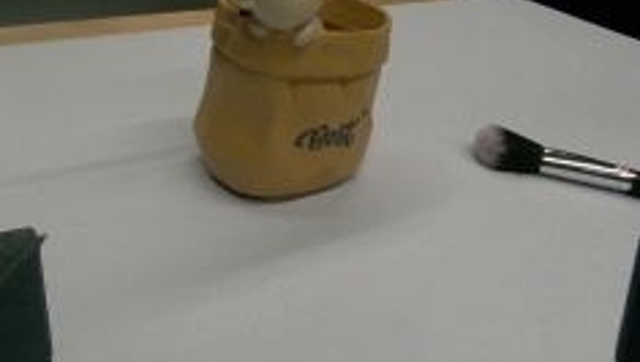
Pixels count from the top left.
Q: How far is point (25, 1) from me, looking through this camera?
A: About 156.4 cm.
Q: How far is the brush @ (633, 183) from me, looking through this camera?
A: About 31.7 cm.
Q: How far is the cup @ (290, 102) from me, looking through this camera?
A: About 24.3 cm.
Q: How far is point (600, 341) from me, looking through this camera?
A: About 22.2 cm.
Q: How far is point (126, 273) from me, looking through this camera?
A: About 21.3 cm.
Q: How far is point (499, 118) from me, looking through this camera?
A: About 38.9 cm.
